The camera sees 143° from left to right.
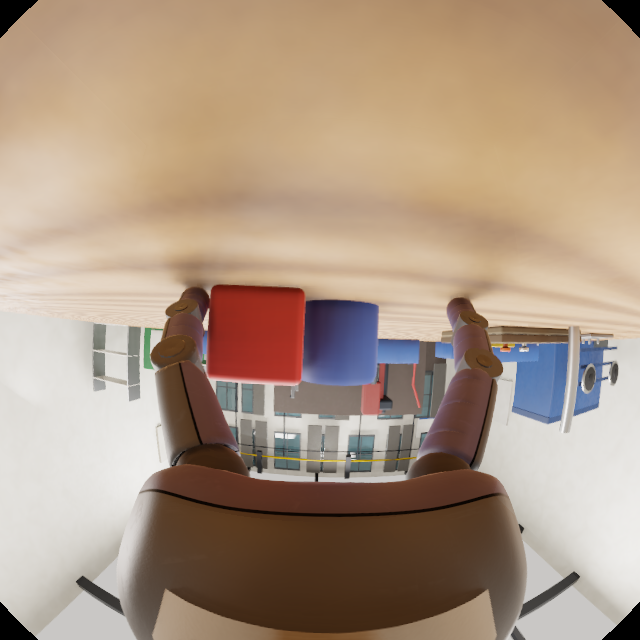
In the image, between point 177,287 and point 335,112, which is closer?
point 335,112

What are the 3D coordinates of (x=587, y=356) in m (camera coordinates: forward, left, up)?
(1.947, -3.371, -0.460)

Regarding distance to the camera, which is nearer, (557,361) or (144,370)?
(557,361)

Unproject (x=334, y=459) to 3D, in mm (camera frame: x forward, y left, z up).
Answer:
(7497, -471, -4530)

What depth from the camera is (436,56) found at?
1.3cm

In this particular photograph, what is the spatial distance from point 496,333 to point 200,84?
391 mm

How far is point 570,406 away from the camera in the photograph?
9.14 inches

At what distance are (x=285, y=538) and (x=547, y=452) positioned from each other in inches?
261.04

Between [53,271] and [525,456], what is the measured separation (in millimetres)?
7245

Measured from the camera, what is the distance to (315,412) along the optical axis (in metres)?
5.710

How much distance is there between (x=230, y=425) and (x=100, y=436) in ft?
16.507

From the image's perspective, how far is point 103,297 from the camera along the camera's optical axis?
0.589 ft

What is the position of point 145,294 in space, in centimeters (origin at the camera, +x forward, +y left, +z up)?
(16.3, 13.2, 1.9)

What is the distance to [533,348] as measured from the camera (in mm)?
1551

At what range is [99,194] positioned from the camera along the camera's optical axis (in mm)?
34

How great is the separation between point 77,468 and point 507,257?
5250 millimetres

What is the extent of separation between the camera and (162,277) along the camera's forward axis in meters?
0.110

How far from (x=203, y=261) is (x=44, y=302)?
15.85 inches

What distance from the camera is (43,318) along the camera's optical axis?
2.093 metres

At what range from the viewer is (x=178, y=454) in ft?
0.168

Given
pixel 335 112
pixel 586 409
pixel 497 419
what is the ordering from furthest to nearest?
pixel 497 419
pixel 586 409
pixel 335 112

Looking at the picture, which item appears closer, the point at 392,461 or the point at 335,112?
the point at 335,112

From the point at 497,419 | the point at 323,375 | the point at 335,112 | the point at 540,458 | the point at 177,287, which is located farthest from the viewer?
the point at 497,419
